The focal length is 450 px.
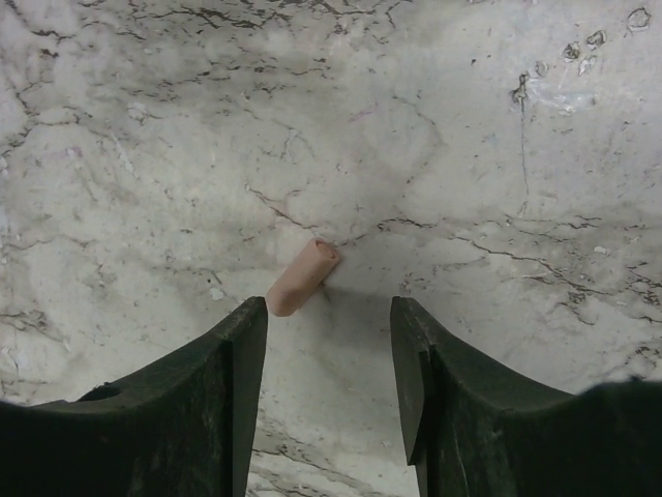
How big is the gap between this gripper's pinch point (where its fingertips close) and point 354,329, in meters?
0.027

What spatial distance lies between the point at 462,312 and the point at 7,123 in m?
0.189

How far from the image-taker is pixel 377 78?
0.472ft

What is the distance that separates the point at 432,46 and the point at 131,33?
10.3cm

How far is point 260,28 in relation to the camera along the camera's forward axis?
0.484 ft

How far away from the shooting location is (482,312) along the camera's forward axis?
0.158m

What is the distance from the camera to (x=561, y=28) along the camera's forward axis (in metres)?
0.128

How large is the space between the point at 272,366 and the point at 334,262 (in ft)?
0.180

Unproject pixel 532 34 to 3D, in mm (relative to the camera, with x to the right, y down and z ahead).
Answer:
(60, -64, 130)

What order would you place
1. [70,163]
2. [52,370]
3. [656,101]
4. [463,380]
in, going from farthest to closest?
[52,370] > [70,163] > [656,101] > [463,380]

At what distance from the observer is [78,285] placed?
0.195 meters

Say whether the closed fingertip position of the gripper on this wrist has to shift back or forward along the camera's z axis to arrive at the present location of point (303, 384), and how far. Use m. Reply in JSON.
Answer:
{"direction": "forward", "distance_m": 0.035}

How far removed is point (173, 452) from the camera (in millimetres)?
67

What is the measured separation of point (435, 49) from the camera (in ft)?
0.451

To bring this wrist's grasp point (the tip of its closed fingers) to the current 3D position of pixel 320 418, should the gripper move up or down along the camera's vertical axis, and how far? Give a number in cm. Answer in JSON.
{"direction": "down", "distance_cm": 5.2}

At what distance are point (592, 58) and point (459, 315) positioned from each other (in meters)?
0.092

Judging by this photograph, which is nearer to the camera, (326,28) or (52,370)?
(326,28)

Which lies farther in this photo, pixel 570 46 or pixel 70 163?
pixel 70 163

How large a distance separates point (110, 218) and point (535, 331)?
16.8cm

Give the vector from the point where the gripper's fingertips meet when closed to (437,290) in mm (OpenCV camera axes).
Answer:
(38, -4, 11)

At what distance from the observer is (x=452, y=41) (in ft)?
0.445

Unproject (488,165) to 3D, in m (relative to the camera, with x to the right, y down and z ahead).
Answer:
(0.051, -0.027, 0.144)

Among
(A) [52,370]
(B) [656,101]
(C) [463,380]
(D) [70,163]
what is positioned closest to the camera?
(C) [463,380]

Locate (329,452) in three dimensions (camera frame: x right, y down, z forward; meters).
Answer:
(0.000, 0.088, 0.192)

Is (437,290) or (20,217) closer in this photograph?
(437,290)

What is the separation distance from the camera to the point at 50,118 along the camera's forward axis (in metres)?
0.175

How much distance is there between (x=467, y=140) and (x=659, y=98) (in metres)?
0.056
